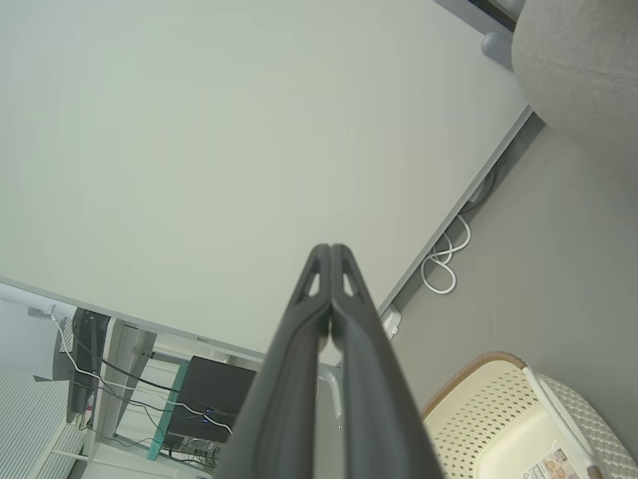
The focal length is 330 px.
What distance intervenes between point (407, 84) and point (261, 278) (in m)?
0.55

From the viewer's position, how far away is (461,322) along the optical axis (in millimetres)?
700

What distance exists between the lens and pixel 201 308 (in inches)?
34.45

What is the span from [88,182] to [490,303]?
2.855 feet

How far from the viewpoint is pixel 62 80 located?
582mm

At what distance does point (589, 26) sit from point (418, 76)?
40.6 cm

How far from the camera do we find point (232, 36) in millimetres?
556

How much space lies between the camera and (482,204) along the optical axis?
2.516ft

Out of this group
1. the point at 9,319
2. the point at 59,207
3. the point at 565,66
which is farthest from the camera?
the point at 9,319

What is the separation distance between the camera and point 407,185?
714mm

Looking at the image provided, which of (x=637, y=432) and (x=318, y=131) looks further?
(x=318, y=131)

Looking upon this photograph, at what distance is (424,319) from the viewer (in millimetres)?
822

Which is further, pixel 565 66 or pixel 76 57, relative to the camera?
pixel 76 57

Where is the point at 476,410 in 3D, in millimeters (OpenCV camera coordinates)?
(247, 269, 492)

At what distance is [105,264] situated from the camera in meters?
0.79

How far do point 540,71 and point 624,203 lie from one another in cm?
33.4

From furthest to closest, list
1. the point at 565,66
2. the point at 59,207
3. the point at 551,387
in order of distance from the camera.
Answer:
the point at 59,207 > the point at 551,387 > the point at 565,66

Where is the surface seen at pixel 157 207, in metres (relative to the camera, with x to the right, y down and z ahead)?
(-0.352, -0.070, 0.718)

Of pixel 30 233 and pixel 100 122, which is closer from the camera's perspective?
pixel 100 122

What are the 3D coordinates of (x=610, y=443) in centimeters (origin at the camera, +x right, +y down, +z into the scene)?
(32.4, 22.7, 32.9)

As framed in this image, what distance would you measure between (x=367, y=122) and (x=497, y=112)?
0.27 m

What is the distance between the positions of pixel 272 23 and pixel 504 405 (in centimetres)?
72.8

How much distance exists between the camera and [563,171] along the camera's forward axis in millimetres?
589
